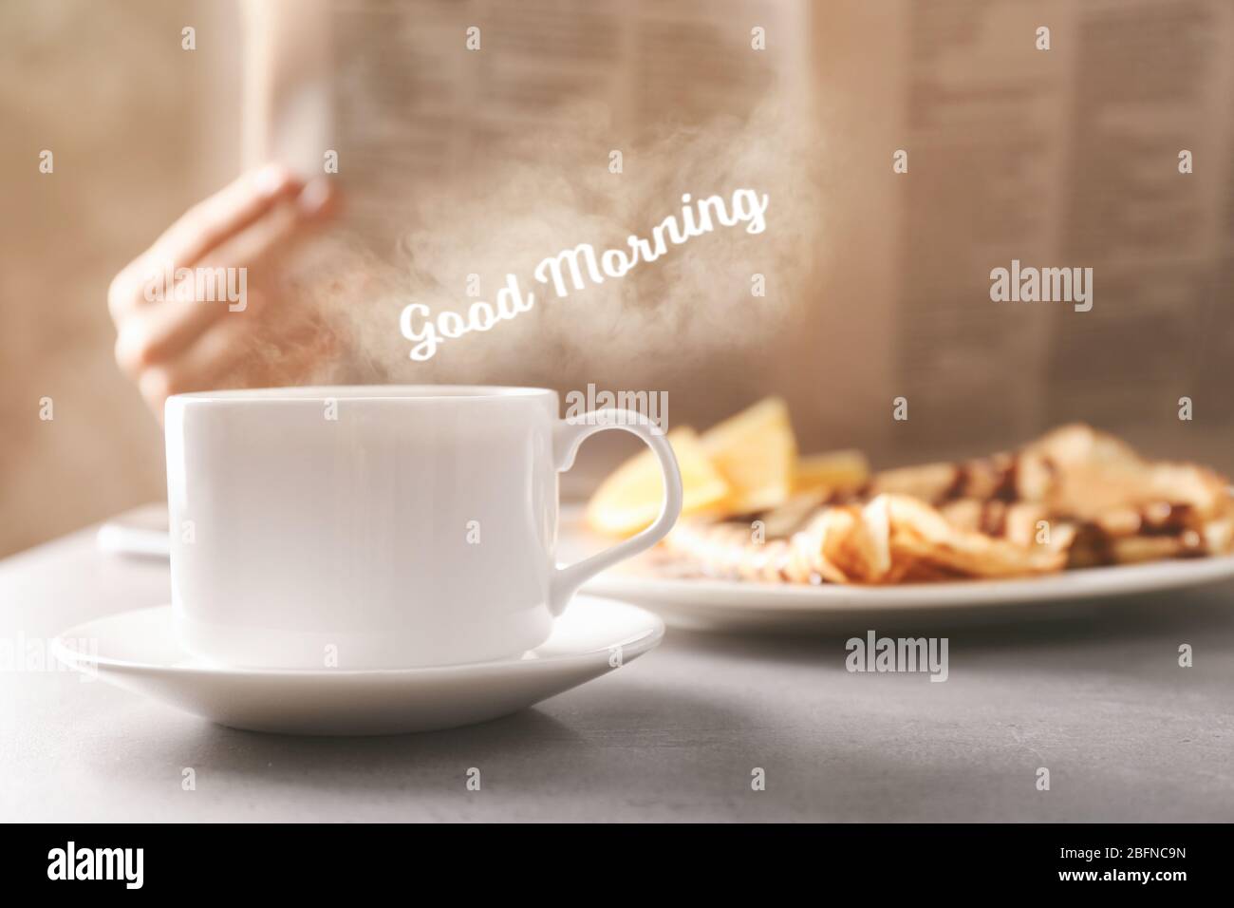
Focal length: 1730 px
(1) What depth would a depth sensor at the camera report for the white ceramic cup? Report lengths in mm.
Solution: 407 mm
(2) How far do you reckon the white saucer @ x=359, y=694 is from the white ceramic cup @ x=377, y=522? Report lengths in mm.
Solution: 41 mm
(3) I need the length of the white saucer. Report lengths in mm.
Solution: 138 mm
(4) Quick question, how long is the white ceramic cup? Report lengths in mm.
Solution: 120 mm
